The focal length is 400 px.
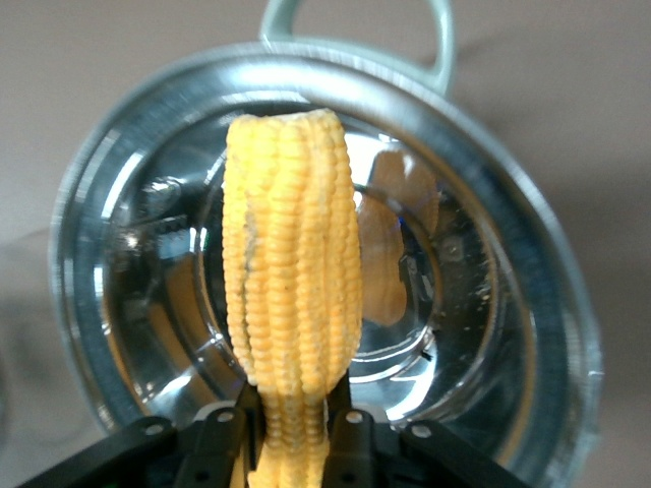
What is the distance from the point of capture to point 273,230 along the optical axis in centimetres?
12.4

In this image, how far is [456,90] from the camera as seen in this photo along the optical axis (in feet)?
0.770

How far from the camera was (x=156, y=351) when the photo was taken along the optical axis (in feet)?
0.701

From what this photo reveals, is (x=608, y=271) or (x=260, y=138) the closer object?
(x=260, y=138)

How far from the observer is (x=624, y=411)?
24.2cm

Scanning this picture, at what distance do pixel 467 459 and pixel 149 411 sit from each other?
164 mm

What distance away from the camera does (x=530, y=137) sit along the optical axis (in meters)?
0.226

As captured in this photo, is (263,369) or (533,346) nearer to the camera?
(263,369)

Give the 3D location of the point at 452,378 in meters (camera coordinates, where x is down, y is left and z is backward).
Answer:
(0.072, -0.067, -0.211)

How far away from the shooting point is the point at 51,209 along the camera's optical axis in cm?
37.4

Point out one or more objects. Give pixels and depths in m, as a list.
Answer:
- corn (293, 285): 0.128 m

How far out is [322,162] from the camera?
0.124 metres

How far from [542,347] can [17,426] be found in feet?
1.788

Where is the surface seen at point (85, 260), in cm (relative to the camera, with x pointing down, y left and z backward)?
(0.7, 11.9, -19.2)

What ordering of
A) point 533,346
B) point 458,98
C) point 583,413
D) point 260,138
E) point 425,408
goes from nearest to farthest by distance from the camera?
point 260,138 < point 583,413 < point 533,346 < point 425,408 < point 458,98

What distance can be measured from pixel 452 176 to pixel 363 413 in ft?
0.334

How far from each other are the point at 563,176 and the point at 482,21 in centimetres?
10.0

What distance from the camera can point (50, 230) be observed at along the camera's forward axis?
380 mm
